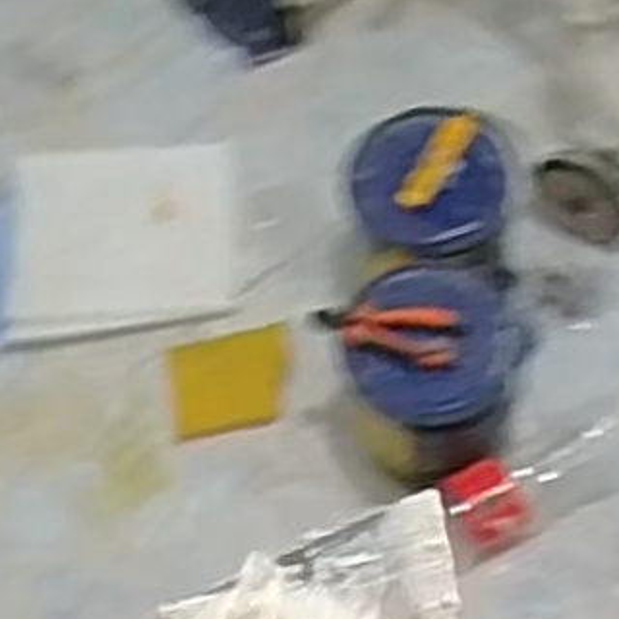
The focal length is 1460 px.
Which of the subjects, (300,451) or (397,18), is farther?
(397,18)

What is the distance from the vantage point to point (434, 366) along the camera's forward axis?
1.443 metres

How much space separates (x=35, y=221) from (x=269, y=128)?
0.317 metres

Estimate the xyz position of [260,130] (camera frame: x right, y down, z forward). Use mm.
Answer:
(-61, -225, 1867)

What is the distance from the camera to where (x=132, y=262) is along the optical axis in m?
1.738

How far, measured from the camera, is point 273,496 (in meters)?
1.580

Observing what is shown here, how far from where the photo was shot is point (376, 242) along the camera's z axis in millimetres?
1516

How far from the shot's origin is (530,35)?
5.931ft

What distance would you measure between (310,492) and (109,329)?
1.057 ft

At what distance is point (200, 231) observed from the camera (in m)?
1.752

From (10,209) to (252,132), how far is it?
31.5 cm

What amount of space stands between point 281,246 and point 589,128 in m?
0.399

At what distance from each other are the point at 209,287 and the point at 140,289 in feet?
0.265

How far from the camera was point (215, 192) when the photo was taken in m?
1.766

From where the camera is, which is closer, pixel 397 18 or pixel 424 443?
pixel 424 443

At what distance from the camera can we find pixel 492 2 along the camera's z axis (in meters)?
1.810

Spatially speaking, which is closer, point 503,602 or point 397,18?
point 503,602

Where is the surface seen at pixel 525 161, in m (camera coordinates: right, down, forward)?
(0.247, -0.169, 1.665)

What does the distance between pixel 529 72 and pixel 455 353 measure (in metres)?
0.513

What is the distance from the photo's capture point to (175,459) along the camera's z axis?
5.327 feet

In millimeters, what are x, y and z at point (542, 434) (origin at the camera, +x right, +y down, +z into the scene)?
(250, 134, 1555)
